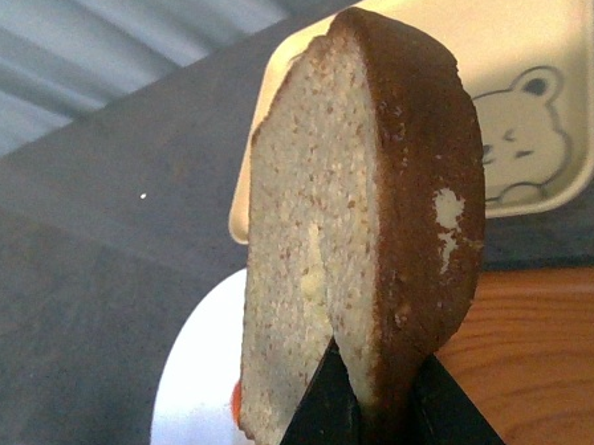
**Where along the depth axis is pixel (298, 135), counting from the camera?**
11.8 centimetres

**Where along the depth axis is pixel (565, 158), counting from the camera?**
27.2 centimetres

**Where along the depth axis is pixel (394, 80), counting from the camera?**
8.0 centimetres

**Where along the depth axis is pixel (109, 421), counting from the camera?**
48.3 centimetres

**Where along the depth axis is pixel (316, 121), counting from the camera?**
10.5 centimetres

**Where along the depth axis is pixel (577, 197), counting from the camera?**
26.2 centimetres

